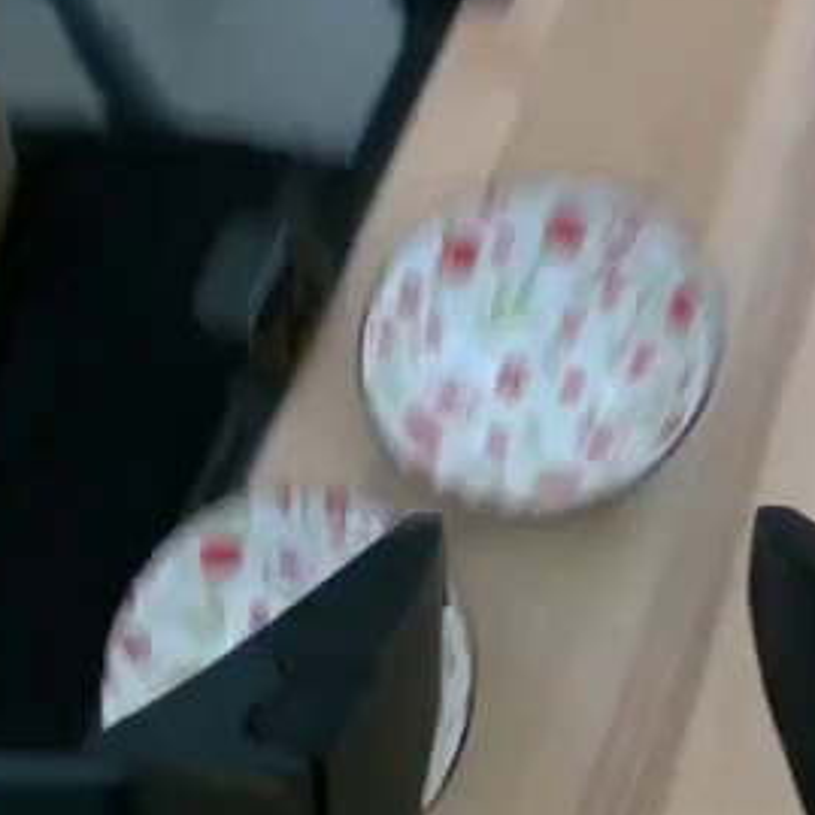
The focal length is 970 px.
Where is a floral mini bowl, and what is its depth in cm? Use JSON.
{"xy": [546, 310], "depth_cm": 36.5}
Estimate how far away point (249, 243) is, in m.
0.362
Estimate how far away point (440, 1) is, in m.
0.458
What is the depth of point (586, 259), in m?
0.356
